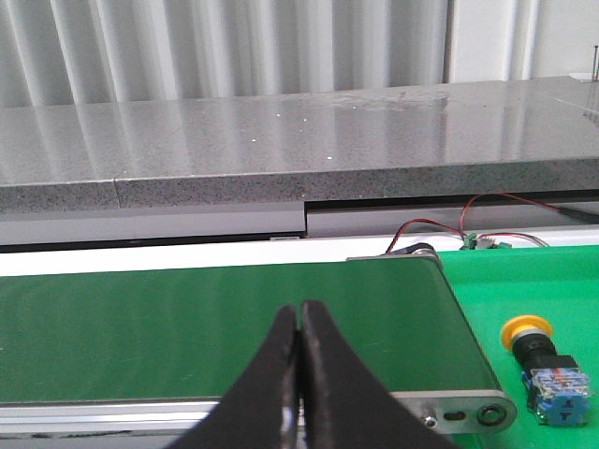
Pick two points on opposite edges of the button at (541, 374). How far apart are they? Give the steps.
Real size: about 3.8 cm
Edge pixels: (522, 382), (575, 361)
Size in pixels = sqrt((575 - 522)^2 + (382 - 361)^2) = 57 px
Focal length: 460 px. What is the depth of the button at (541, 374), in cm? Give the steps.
Distance = focal length * real size / size in pixels = 460 * 3.8 / 57 = 30.7 cm
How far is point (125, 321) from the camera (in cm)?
33.3
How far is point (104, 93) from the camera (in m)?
1.04
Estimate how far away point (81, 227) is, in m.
0.59
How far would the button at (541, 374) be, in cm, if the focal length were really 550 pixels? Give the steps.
Distance = focal length * real size / size in pixels = 550 * 3.8 / 57 = 36.7 cm
